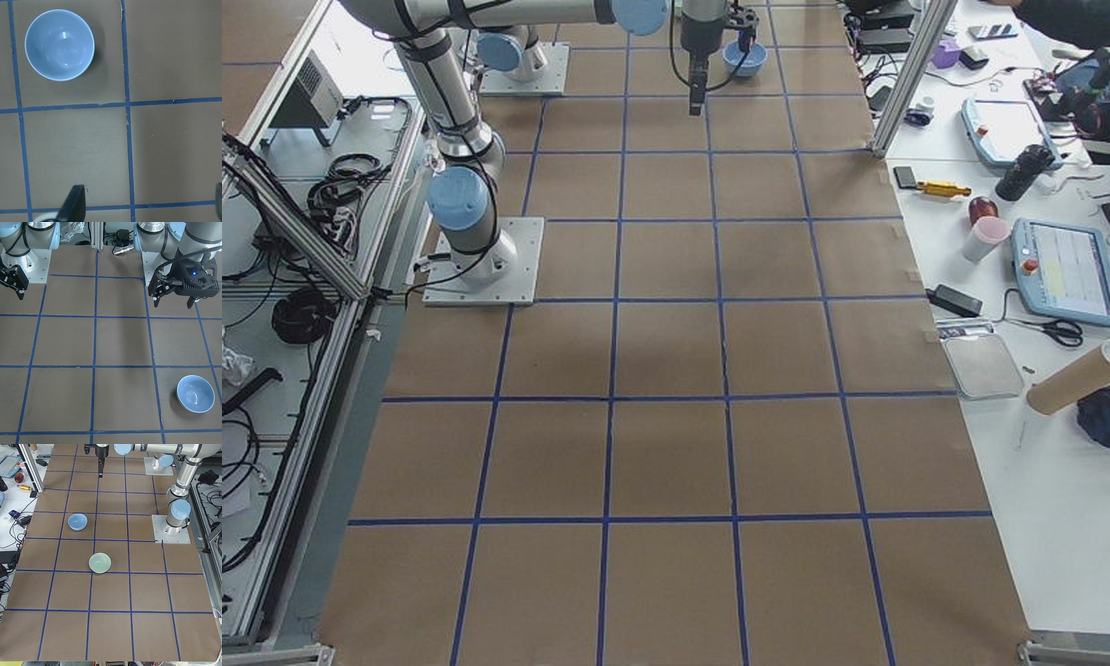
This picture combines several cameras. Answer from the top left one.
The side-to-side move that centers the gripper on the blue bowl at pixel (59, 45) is 16.9 cm left.
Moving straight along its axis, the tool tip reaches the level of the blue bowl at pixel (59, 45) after 31.6 cm.
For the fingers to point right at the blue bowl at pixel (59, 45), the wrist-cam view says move up.
